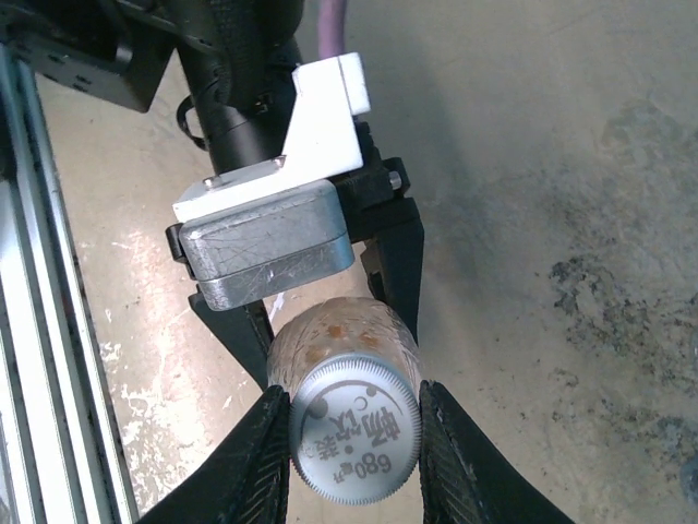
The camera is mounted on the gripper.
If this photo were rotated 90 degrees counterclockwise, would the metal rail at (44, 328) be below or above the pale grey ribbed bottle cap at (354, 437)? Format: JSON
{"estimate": "below"}
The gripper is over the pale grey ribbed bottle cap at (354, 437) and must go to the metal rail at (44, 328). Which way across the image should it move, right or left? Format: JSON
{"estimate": "left"}
